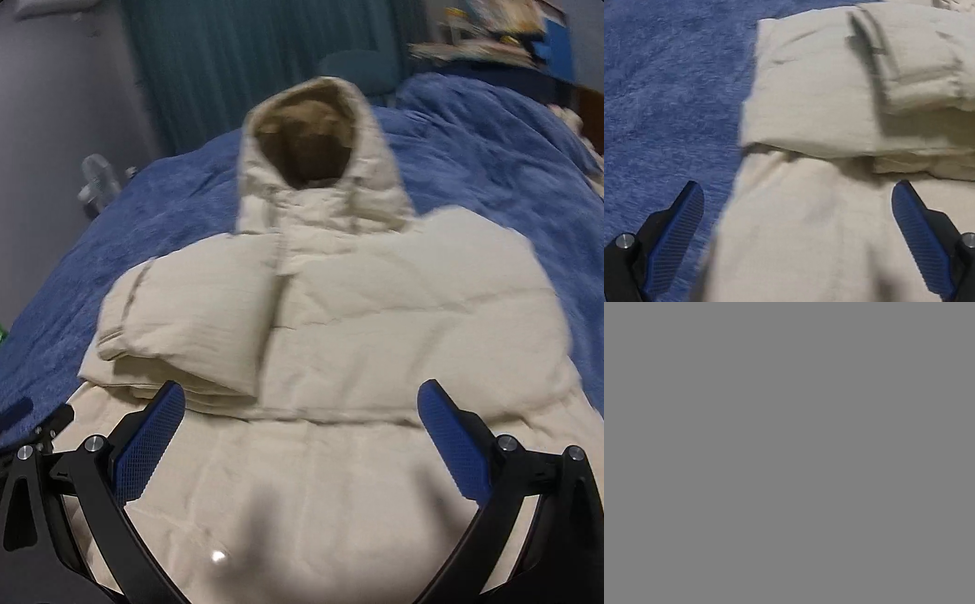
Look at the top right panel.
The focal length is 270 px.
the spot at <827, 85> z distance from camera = 203 millimetres
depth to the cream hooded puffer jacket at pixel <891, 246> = 147 millimetres
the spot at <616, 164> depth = 201 millimetres
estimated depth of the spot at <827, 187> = 172 millimetres
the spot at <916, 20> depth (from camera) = 162 millimetres
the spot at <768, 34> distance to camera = 291 millimetres
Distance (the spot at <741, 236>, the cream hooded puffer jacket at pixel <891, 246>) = 86 millimetres
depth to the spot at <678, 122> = 238 millimetres
